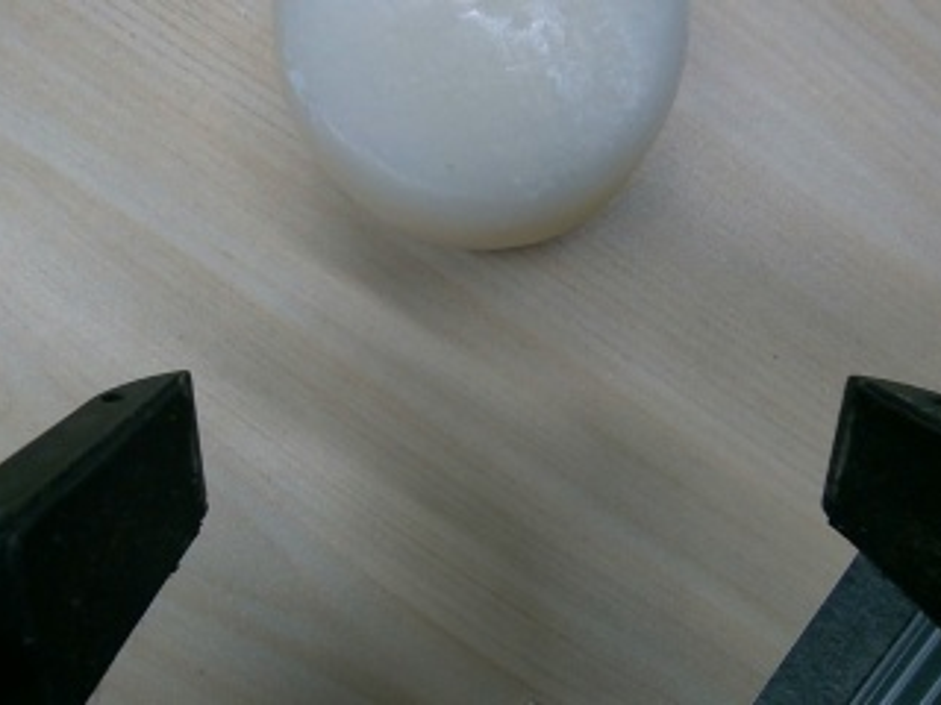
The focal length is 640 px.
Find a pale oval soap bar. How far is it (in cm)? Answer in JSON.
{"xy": [483, 107], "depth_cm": 9.5}
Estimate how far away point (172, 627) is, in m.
0.14
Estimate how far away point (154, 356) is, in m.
0.13
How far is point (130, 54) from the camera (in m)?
0.13
